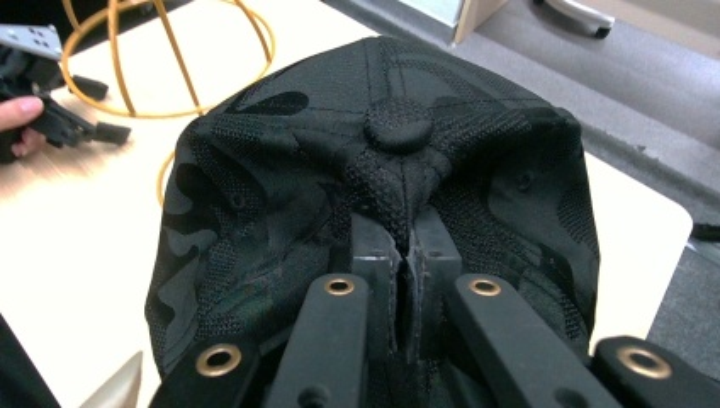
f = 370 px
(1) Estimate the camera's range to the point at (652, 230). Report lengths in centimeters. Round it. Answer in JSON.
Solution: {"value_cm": 44}
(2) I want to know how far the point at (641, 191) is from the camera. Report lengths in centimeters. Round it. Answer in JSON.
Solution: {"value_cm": 47}
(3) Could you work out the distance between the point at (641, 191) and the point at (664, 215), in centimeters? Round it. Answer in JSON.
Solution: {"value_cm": 4}
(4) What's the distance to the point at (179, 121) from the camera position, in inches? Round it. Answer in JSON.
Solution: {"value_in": 20}
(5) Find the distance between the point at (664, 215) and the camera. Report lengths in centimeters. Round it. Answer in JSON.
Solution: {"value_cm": 45}
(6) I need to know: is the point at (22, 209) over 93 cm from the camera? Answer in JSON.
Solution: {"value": false}
